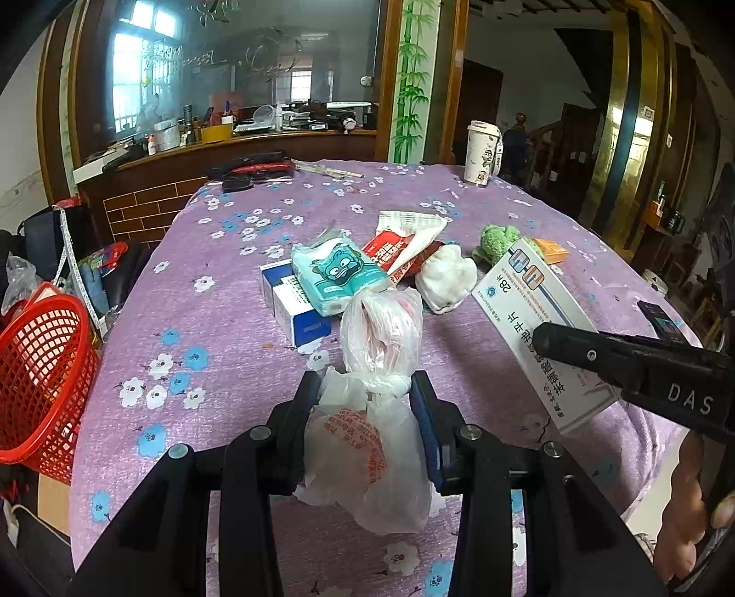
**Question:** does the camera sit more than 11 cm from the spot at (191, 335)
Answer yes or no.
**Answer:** yes

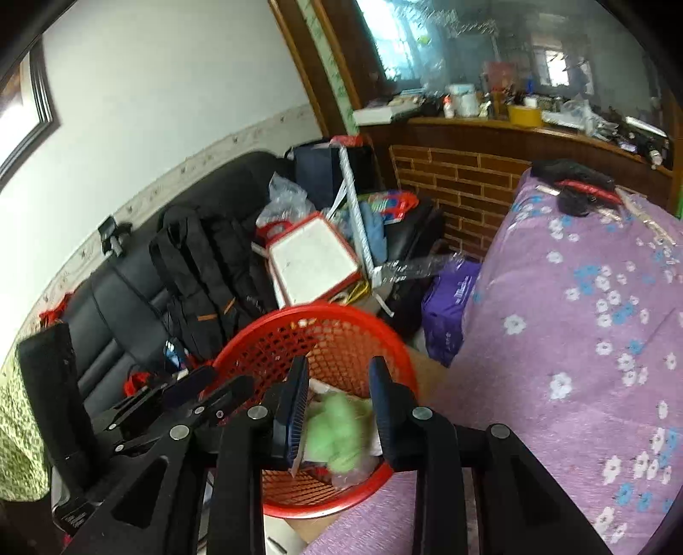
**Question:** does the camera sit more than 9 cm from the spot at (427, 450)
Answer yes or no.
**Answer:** no

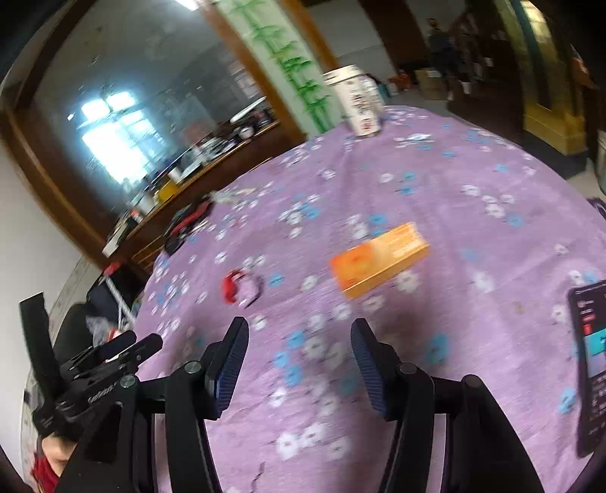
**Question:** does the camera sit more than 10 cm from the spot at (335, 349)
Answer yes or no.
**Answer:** yes

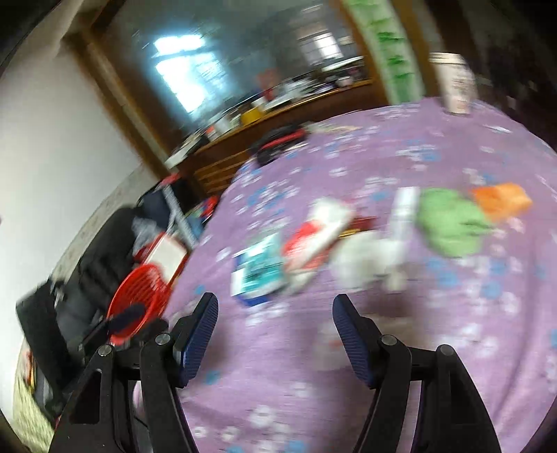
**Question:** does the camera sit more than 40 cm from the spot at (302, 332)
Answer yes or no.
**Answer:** no

